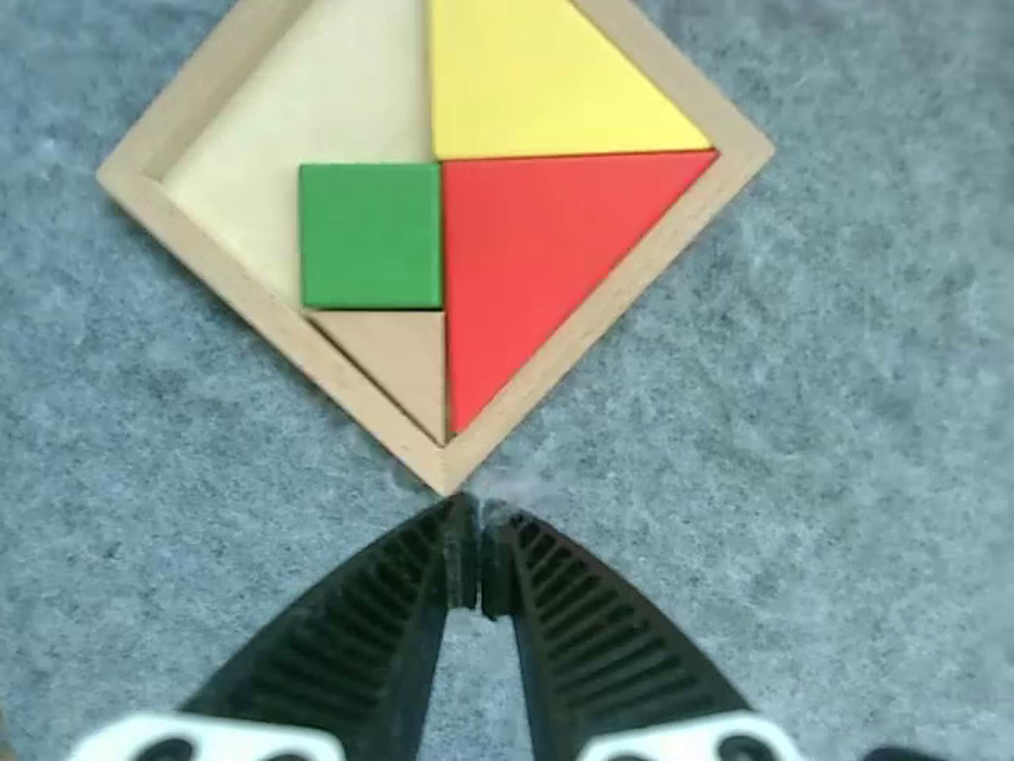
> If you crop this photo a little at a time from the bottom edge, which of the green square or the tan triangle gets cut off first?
the tan triangle
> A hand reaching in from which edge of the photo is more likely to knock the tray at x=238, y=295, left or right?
left
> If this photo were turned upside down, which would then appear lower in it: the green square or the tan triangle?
the green square
